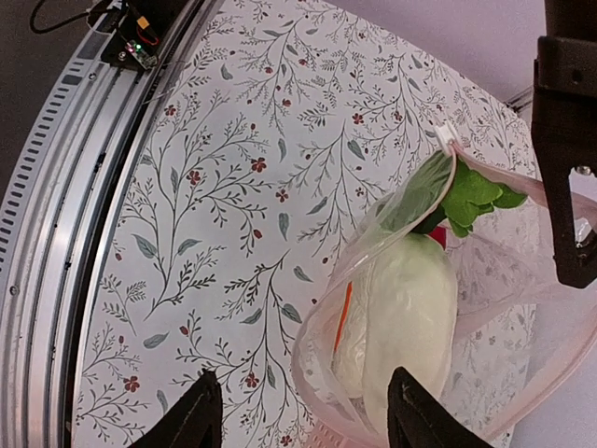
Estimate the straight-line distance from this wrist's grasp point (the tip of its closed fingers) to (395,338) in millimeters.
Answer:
83

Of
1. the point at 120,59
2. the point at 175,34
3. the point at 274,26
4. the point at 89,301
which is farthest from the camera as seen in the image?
the point at 274,26

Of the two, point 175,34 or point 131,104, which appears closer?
point 131,104

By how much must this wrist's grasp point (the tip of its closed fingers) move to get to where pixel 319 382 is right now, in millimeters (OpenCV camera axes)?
(20, 128, 234)

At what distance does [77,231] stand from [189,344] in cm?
17.4

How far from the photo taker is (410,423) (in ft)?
0.23

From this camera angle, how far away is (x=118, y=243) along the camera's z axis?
0.30 meters

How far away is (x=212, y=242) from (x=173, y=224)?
0.154 feet

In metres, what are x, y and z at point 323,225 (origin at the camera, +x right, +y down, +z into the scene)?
(0.027, 0.004, 0.378)

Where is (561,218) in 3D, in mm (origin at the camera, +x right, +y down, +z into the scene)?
(101, -1, 94)

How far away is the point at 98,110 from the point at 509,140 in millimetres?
729

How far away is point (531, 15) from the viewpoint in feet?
1.32

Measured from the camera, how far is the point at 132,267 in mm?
300

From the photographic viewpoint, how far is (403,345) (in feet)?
0.51

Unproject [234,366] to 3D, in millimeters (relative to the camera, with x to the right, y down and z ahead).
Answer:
(-70, 155, 312)

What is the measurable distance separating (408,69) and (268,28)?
0.25 m

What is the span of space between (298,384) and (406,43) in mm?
585

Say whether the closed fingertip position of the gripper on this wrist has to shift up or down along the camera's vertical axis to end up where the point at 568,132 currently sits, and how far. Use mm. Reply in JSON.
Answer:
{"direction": "up", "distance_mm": 80}

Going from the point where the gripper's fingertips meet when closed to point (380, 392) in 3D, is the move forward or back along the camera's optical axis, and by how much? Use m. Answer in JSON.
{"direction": "forward", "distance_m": 0.065}

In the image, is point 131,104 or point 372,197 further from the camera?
point 372,197

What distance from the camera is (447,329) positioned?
0.15 metres

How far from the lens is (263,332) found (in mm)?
330

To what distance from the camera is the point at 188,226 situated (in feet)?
1.08

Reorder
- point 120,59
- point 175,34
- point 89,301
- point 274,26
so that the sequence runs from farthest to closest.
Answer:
point 274,26 > point 175,34 > point 120,59 > point 89,301

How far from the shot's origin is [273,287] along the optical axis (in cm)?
34.4

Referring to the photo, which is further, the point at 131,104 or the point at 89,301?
the point at 131,104

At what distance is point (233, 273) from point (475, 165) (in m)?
0.27
